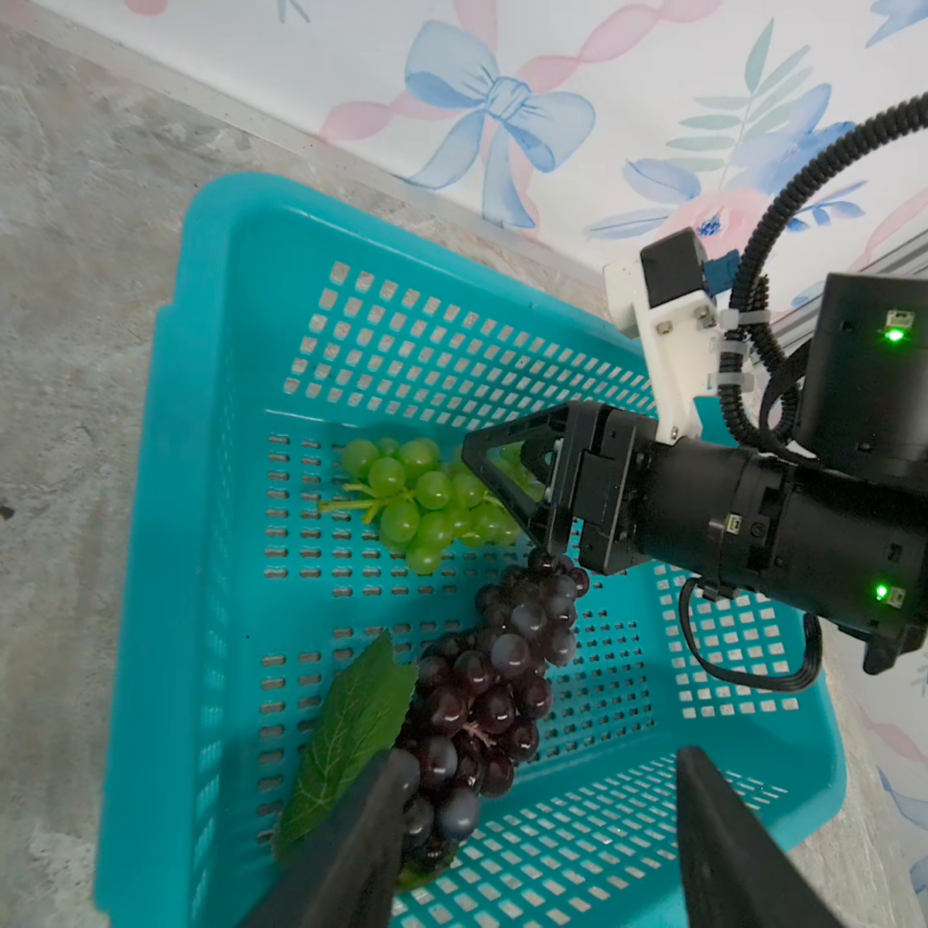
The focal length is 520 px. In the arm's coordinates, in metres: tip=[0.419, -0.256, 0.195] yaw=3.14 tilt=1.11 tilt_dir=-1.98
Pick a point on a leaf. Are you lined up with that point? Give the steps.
Leaf: at (364, 710)
Spot straight below the gripper: (275, 772)
Gap right in the image ≈ 0.017 m
Gap up in the image ≈ 0.020 m
Image right, in the arm's axes = (cos(yaw), sin(yaw)) = (cos(3.14), sin(3.14)) = (-1.000, 0.002)
Image up, in the arm's axes = (-sin(yaw), cos(yaw)) = (-0.002, -1.000)
Move = gap right × image right + gap up × image up = 0.017 × (-1.000, 0.002) + 0.020 × (-0.002, -1.000) = (-0.017, -0.020) m
New position = tip + move = (0.419, -0.256) + (-0.017, -0.020) = (0.402, -0.276) m
Length of the move = √((-0.017)² + (-0.020)²) = 0.026 m
Lined up (within 0.02 m)? 0.026 ≥ 0.02, so no
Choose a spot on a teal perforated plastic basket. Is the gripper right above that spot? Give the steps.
Teal perforated plastic basket: at (333, 333)
Spot straight below the gripper: (275, 772)
Gap right in the image ≈ -0.029 m (measured in the arm's xy plane; from this camera angle, the point appears right of the landing spot)
Gap up in the image ≈ 0.165 m
Image right, in the arm's axes = (cos(yaw), sin(yaw)) = (cos(3.14), sin(3.14)) = (-1.000, 0.002)
Image up, in the arm's axes = (-sin(yaw), cos(yaw)) = (-0.002, -1.000)
Move = gap right × image right + gap up × image up = -0.029 × (-1.000, 0.002) + 0.165 × (-0.002, -1.000) = (0.029, -0.165) m
New position = tip + move = (0.419, -0.256) + (0.029, -0.165) = (0.448, -0.421) m
Length of the move = √(0.029² + (-0.165)²) = 0.168 m
Lined up (within 0.02 m)? 0.168 ≥ 0.02, so no
